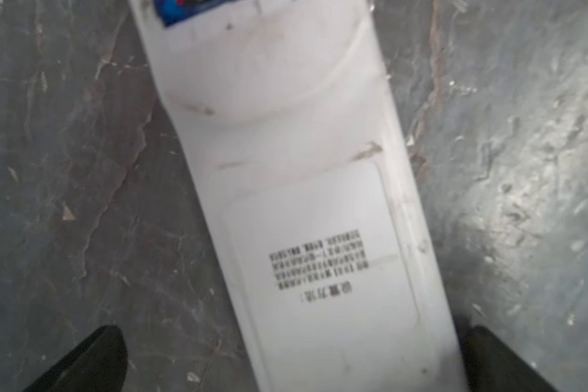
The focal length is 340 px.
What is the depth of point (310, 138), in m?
0.083
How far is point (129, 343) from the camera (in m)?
0.119
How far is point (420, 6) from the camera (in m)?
0.091
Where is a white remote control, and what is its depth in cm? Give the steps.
Position in the image: (304, 156)
Edge pixels: (190, 170), (397, 115)
Span in pixels = √((397 - 190)² + (170 - 115)²) = 214 px
Real span ≈ 5.4 cm
Distance from the camera = focal length × real span / span in pixels = 340 × 5.4 / 214 = 8.6 cm
